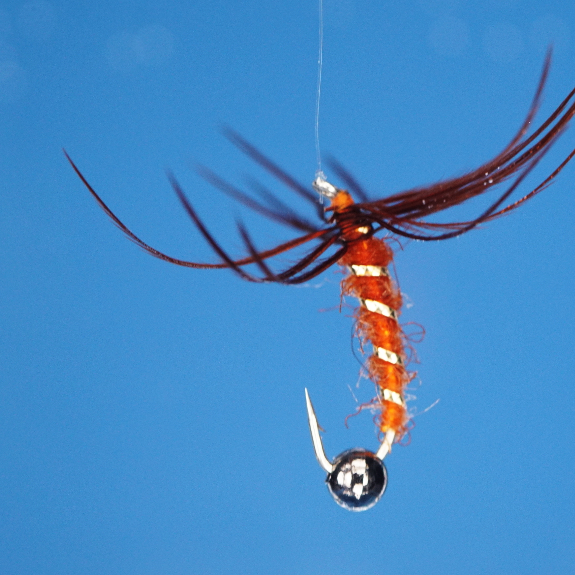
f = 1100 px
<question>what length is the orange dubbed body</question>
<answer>12 mm</answer>
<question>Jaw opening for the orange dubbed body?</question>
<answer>2 mm</answer>
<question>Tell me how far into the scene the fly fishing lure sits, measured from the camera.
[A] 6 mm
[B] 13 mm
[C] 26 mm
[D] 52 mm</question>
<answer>D</answer>
